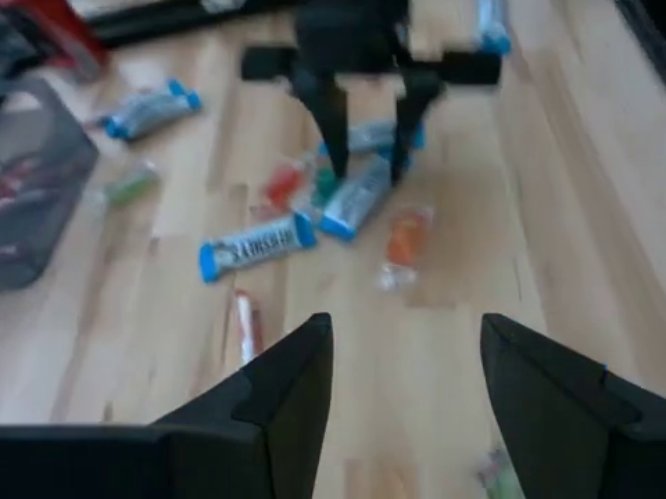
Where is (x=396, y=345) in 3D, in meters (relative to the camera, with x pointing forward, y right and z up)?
(0.294, 0.042, -0.064)

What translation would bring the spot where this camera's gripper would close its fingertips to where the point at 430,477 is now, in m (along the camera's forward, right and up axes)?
(0.140, 0.037, -0.109)

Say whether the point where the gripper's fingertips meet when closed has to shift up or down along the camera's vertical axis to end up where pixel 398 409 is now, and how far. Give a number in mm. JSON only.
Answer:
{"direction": "down", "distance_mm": 78}

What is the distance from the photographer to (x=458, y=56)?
0.284 meters

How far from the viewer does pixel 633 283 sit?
272 millimetres

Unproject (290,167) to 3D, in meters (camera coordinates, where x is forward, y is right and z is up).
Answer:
(0.406, -0.037, 0.074)

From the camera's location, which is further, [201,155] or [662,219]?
[201,155]

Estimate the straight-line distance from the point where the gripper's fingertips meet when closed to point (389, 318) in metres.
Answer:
0.201

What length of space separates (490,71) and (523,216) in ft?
0.346

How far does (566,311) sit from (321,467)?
18.1 cm

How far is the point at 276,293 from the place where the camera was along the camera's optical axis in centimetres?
34.2

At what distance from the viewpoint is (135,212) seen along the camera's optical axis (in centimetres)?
43.2

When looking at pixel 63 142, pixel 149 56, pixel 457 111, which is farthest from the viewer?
pixel 149 56

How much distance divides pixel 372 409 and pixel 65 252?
0.322 m

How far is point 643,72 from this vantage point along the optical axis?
36.3 centimetres

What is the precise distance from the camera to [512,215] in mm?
322

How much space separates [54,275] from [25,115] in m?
0.192

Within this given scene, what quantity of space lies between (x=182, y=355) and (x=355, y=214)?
16.6cm

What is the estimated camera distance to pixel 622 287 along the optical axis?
0.273 metres

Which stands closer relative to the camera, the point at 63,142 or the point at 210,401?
the point at 210,401

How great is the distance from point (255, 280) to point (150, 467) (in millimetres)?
320

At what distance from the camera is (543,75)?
39.1cm

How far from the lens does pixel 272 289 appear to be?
345mm

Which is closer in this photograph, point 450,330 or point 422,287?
point 450,330

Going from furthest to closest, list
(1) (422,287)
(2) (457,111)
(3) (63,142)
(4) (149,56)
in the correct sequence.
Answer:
1. (4) (149,56)
2. (3) (63,142)
3. (2) (457,111)
4. (1) (422,287)

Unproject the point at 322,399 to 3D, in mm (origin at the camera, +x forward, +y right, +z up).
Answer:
(91, -2, -31)

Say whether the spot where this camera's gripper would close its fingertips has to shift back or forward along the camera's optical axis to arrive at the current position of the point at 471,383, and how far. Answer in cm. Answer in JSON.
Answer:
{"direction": "forward", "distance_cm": 16.0}
